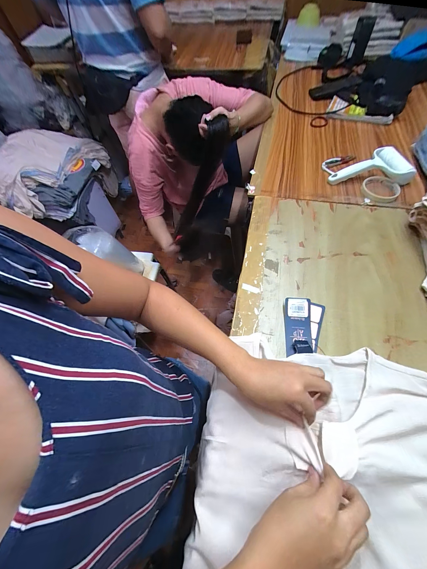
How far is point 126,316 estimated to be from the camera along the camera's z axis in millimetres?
323

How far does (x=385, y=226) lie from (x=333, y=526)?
1.751 ft

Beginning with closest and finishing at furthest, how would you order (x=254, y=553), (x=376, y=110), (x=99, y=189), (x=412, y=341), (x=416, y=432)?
1. (x=254, y=553)
2. (x=416, y=432)
3. (x=412, y=341)
4. (x=376, y=110)
5. (x=99, y=189)

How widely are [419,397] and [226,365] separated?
297mm

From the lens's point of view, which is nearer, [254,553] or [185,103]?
[254,553]

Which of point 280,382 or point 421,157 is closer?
point 280,382

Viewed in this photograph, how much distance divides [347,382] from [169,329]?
0.289m

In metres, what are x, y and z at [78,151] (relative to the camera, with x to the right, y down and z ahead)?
(-0.797, -0.781, 1.340)

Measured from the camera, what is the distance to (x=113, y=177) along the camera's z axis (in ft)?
5.528

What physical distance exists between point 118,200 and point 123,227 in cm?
20.8

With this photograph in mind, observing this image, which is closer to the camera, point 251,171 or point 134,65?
point 251,171

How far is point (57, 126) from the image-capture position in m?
1.959

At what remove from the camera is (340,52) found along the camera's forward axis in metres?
0.982

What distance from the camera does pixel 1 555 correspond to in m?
0.114

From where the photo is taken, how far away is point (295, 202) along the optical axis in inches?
21.30

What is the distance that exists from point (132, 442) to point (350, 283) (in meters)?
0.434

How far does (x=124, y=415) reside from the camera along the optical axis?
0.176 meters

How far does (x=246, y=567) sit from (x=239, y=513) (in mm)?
91

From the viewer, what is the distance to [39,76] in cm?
125.2

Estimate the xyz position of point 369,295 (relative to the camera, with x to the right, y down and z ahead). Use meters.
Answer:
(0.296, 0.023, 0.408)

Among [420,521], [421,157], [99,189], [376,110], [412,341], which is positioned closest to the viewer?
[420,521]

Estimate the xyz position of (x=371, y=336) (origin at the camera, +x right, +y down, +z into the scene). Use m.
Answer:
(0.273, 0.091, 0.371)

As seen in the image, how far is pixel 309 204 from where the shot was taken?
538 mm
